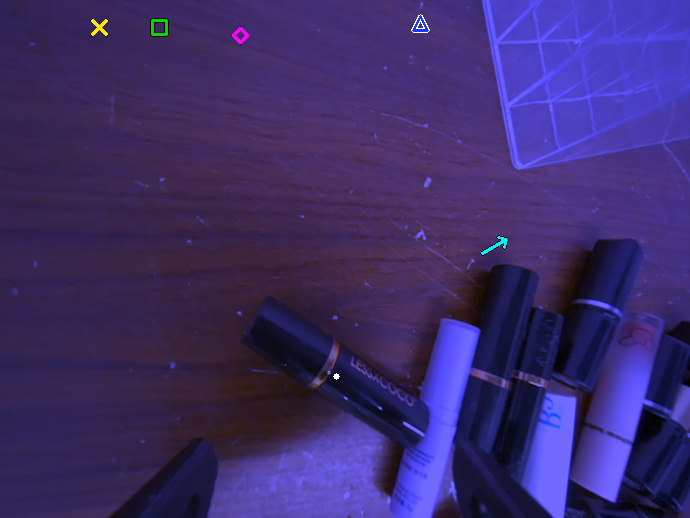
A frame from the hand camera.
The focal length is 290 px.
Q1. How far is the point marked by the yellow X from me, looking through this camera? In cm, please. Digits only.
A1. 10.8

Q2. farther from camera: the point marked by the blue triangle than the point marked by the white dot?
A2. Yep

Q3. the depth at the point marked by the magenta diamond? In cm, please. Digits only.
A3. 12.3

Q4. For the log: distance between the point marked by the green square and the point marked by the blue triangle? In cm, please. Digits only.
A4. 11.5

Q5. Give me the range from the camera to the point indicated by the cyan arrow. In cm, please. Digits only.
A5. 15.7

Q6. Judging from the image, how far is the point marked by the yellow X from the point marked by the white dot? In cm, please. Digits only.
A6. 14.8

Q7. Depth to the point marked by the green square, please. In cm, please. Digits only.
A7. 11.4

